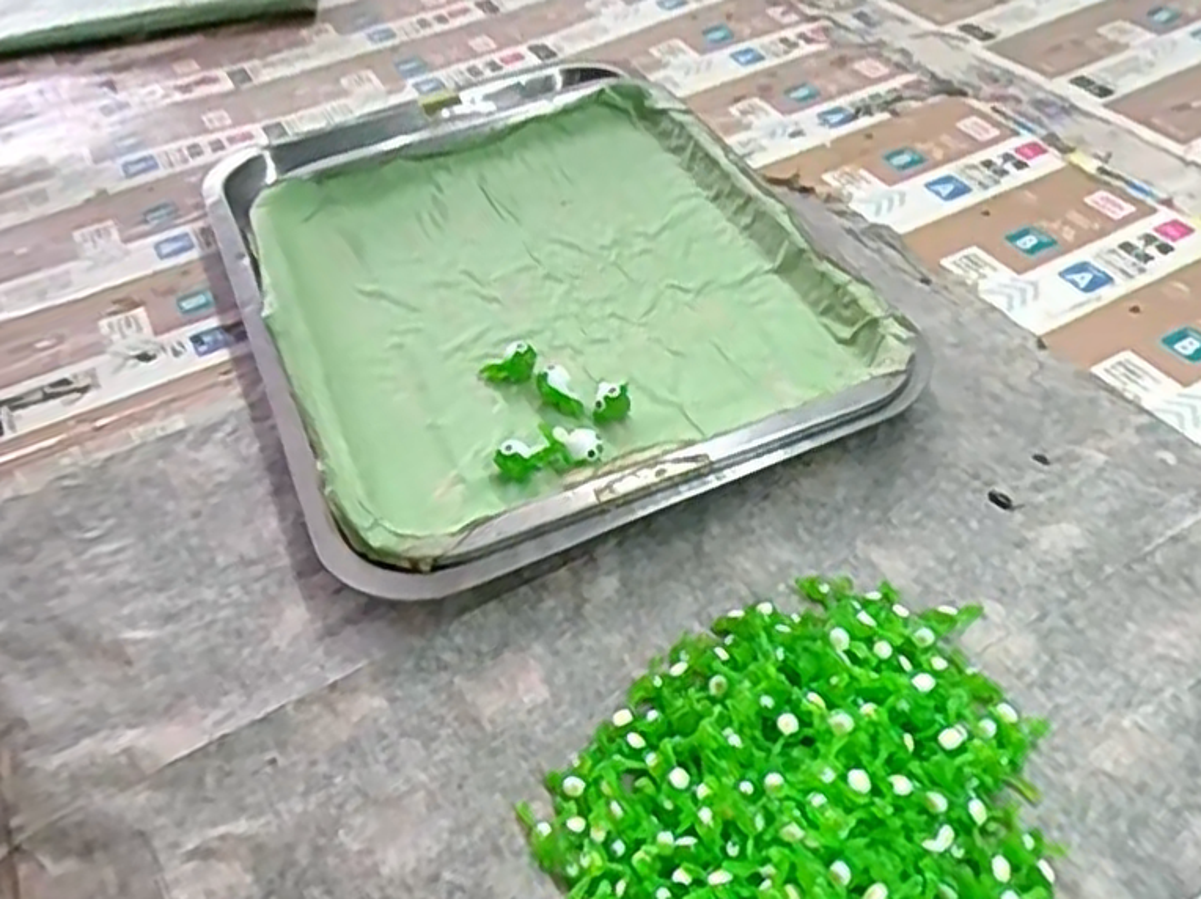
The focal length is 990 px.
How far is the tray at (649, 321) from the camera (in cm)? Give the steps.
Opposite edges: (305, 522), (917, 330)
Actual size ≈ 31.7 cm
Size in pixels = sqrt((917 - 305)^2 + (522 - 330)^2) = 641 px
Distance from the camera = focal length * actual size / size in pixels = 990 * 31.7 / 641 = 49.0 cm
